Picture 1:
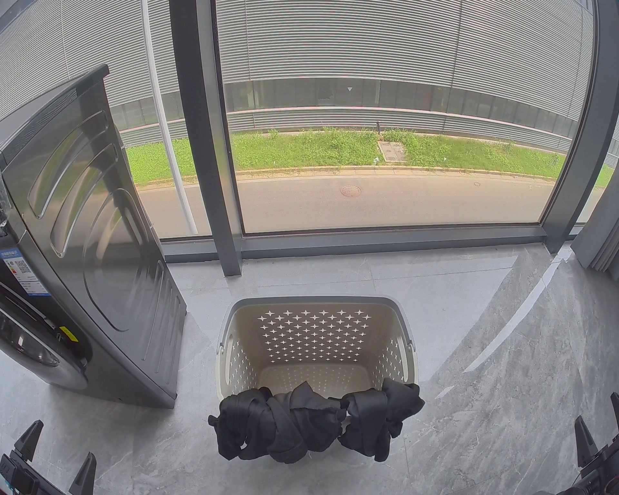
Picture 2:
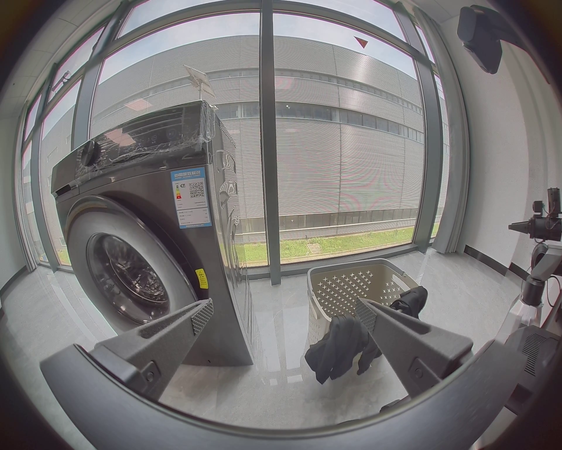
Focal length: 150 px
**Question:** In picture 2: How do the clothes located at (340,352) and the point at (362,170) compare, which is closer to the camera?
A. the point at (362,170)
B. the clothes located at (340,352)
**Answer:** B. the clothes located at (340,352)

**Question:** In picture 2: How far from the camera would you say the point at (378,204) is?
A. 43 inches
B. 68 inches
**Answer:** A. 43 inches

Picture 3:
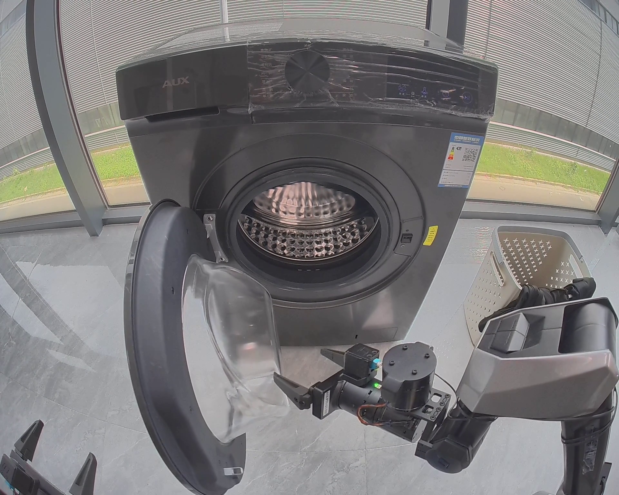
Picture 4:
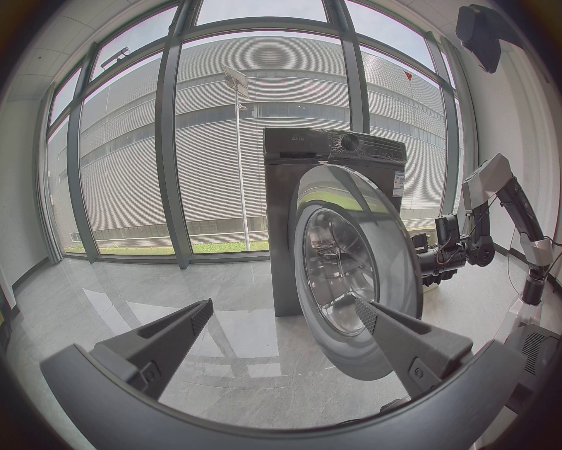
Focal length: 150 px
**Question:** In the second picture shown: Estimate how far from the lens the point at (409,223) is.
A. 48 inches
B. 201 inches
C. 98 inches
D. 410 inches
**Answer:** A. 48 inches

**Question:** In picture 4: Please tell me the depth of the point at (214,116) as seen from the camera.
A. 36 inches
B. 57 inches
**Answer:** A. 36 inches

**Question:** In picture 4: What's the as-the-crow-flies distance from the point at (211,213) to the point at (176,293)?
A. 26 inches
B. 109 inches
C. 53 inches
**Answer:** A. 26 inches

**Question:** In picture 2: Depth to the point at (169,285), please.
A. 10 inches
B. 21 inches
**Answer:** A. 10 inches

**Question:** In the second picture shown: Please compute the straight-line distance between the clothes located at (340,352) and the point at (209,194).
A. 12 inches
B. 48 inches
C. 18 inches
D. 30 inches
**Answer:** C. 18 inches

